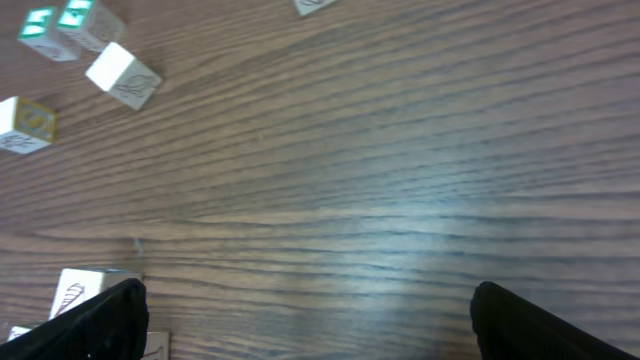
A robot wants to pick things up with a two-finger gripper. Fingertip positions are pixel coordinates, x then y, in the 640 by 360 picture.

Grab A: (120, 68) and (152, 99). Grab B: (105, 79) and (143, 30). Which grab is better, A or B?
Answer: A

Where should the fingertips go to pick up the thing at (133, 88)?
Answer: [[112, 106], [151, 55]]

